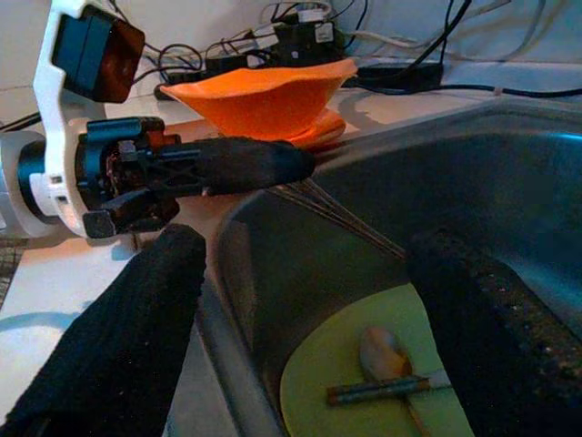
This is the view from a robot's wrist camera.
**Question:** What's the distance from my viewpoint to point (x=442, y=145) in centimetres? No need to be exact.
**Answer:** Close to 35 cm.

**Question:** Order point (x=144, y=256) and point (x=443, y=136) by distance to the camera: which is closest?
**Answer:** It looks like point (x=144, y=256) is nearer.

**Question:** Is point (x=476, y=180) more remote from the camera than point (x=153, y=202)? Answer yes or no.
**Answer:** yes

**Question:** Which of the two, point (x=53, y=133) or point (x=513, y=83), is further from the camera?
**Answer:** Point (x=513, y=83), by depth.

